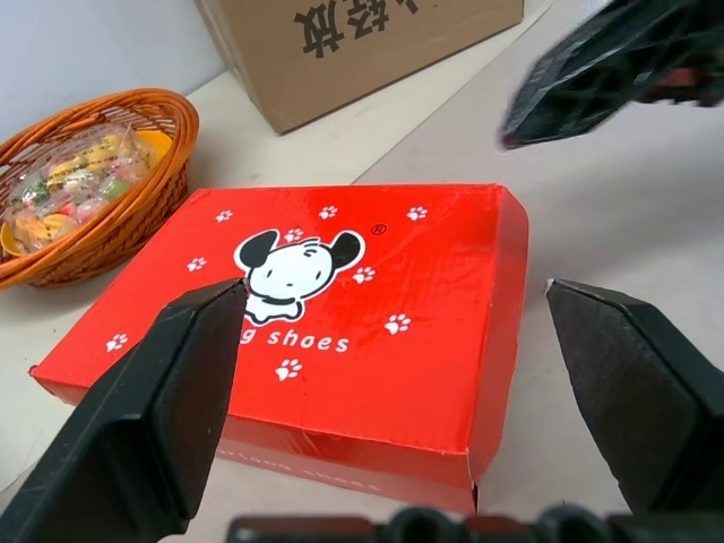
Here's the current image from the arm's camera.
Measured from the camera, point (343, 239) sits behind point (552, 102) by 9.8 cm.
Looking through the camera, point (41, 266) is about 32.2 cm away.
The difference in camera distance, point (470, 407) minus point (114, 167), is -27.3 cm.
